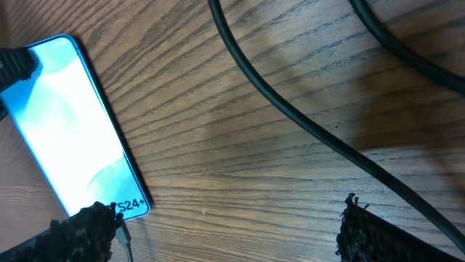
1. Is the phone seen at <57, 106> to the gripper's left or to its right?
Left.
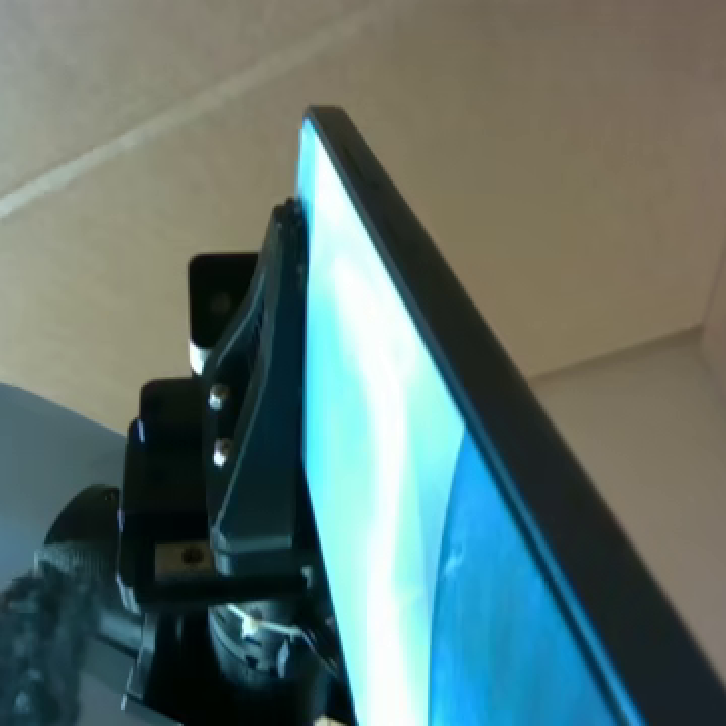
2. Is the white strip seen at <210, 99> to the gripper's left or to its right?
Left.
